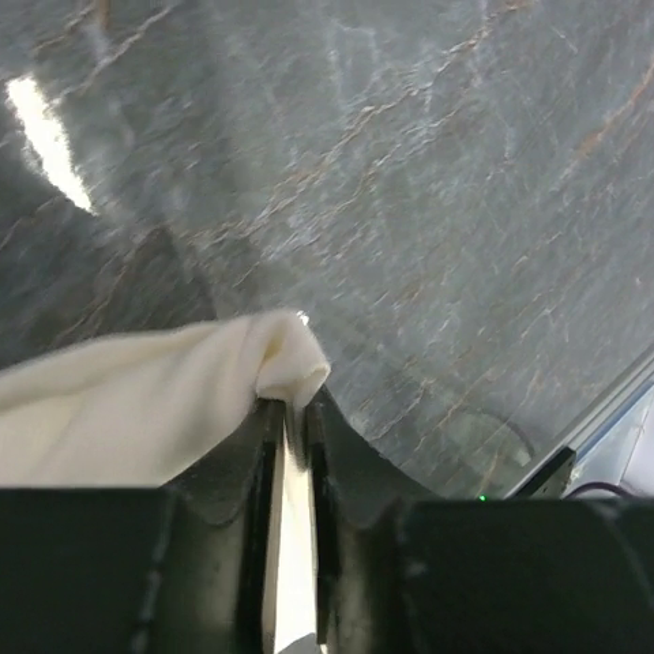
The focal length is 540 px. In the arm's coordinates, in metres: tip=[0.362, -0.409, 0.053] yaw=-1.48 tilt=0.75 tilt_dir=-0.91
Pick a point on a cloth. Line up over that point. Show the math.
Cloth: pixel (116, 409)
Where the gripper would land: (220, 338)
Gap right in the image ≈ -0.040 m
Gap up in the image ≈ -0.003 m
Image right, in the arm's axes = (cos(yaw), sin(yaw)) = (cos(-1.48), sin(-1.48)) = (0.091, -0.996)
Image up, in the arm's axes = (-sin(yaw), cos(yaw)) = (0.996, 0.091)
Move = gap right × image right + gap up × image up = -0.040 × (0.091, -0.996) + (-0.003) × (0.996, 0.091) = (-0.007, 0.040) m
New position = tip + move = (0.362, -0.409) + (-0.007, 0.040) = (0.355, -0.369) m
Distance to move = √((-0.007)² + 0.040²) = 0.041 m
Already lined up (within 0.02 m)? 0.041 ≥ 0.02, so no
